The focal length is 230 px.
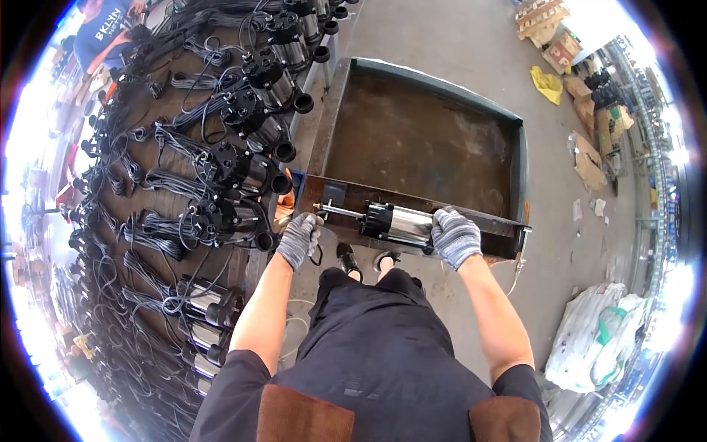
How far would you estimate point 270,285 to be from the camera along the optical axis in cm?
40.7

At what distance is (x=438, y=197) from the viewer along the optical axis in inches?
29.10

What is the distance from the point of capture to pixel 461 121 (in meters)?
0.72

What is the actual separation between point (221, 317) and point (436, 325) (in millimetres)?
505

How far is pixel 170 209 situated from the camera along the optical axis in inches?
22.76

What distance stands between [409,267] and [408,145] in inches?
34.45

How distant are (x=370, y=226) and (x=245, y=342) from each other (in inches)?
14.47

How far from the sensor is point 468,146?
72.6cm

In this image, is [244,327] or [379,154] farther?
[379,154]

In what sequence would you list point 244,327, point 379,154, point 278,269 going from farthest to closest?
point 379,154 → point 278,269 → point 244,327

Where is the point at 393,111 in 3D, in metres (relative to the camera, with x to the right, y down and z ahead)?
(0.159, -0.368, 0.711)

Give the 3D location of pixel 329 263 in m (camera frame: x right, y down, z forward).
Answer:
(-0.109, 0.272, 1.334)

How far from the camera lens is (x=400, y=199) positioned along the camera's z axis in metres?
0.60

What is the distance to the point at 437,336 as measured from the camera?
36.6 cm

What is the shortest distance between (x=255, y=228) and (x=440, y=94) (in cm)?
78.6

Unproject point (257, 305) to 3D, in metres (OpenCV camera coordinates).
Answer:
(-0.168, 0.164, 0.376)

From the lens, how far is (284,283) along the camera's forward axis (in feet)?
1.46

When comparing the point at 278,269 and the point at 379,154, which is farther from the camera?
the point at 379,154

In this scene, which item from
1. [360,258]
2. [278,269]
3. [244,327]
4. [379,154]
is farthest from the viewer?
[360,258]

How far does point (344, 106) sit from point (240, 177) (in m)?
0.44

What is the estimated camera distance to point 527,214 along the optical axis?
0.62 metres

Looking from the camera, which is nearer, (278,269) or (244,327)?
(244,327)

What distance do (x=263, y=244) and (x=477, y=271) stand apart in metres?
0.52
